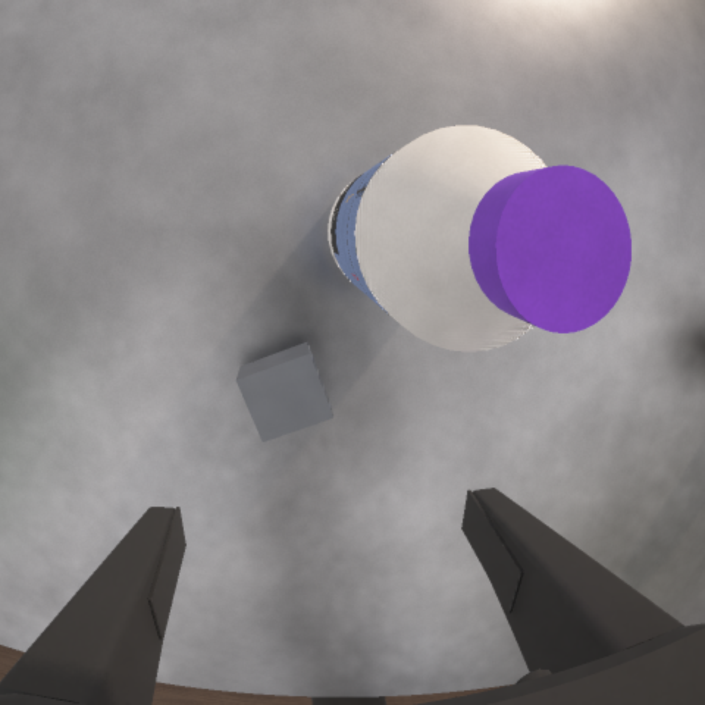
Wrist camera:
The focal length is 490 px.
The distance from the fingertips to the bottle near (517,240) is 7.4 cm.
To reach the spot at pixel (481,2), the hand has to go right.
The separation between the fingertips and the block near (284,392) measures 11.0 cm.
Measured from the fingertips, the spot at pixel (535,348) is 17.9 cm away.
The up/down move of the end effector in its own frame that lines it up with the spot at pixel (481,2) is 18.7 cm up.
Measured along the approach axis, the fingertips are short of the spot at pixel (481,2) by 13.2 cm.
